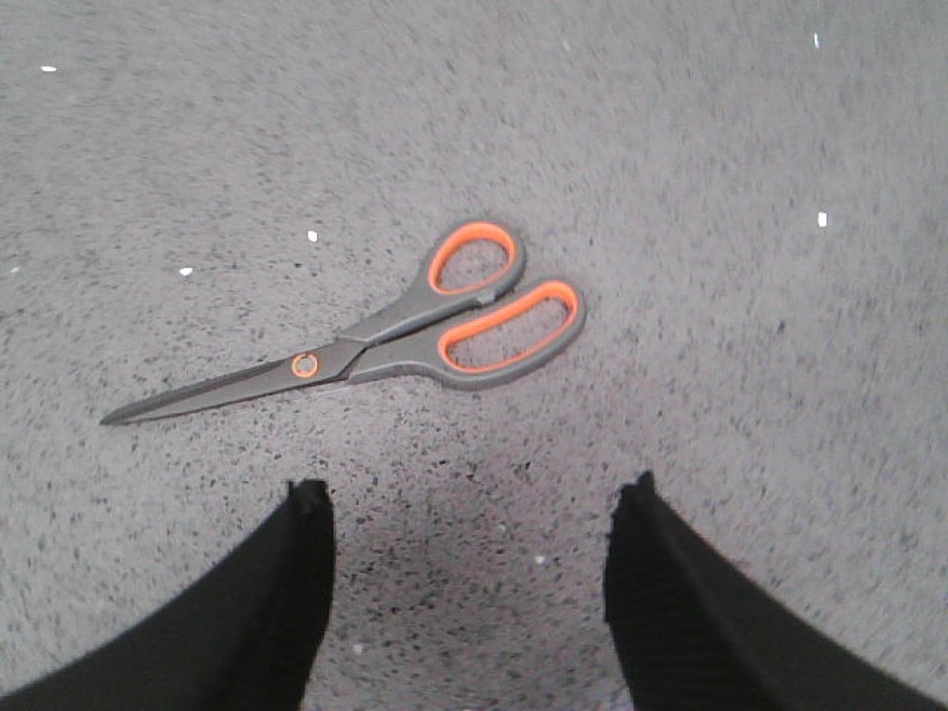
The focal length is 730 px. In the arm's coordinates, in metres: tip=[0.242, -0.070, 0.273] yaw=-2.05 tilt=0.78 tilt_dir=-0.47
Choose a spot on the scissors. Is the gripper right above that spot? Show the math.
Scissors: pixel (409, 339)
Where the gripper would land: (460, 601)
Gap right in the image ~ -0.023 m
Gap up in the image ~ 0.099 m
Image right, in the arm's axes = (cos(yaw), sin(yaw)) = (cos(-2.05), sin(-2.05)) = (-0.461, -0.887)
Image up, in the arm's axes = (-sin(yaw), cos(yaw)) = (0.887, -0.461)
Move = gap right * image right + gap up * image up = -0.023 * (-0.461, -0.887) + 0.099 * (0.887, -0.461) = (0.098, -0.025) m
Goal = tip + move = (0.242, -0.070) + (0.098, -0.025) = (0.340, -0.095) m
Distance to move = sqrt(0.098**2 + (-0.025)**2) = 0.101 m
Lined up (within 0.02 m)? 0.101 >= 0.02, so no
